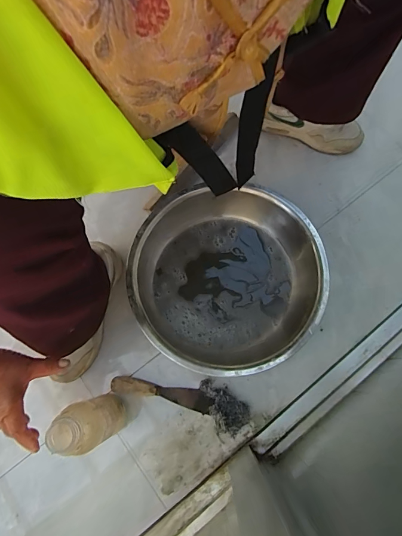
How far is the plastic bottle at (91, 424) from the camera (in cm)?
50.1
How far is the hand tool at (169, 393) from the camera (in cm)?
59.3
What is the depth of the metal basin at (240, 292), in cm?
62.1
